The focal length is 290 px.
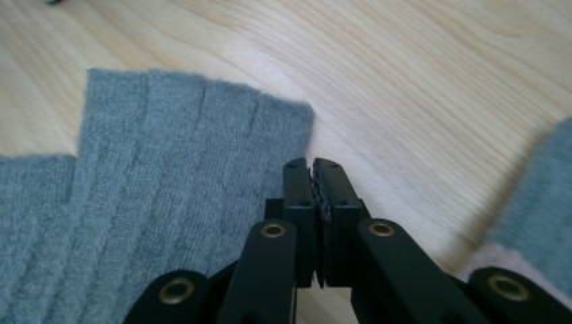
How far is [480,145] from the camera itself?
0.397ft

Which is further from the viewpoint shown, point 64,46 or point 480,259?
point 64,46

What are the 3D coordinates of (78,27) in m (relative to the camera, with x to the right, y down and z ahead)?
(-0.096, -0.062, 0.135)

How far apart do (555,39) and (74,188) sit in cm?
22.0

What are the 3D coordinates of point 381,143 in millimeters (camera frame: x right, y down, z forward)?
(39, -7, 120)

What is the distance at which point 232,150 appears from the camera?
0.386ft

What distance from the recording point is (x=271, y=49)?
13.3 centimetres

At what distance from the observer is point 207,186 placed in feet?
0.37

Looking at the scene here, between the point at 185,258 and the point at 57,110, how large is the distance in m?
0.08

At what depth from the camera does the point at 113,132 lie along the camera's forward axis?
0.12 metres

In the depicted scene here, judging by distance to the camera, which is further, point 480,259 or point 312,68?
point 312,68

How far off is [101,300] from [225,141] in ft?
0.23

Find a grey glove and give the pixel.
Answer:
[169, 196]

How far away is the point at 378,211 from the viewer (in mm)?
112

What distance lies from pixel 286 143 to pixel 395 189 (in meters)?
0.05

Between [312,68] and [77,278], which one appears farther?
[312,68]

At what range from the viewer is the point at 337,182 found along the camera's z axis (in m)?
0.08

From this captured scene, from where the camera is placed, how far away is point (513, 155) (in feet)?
0.39
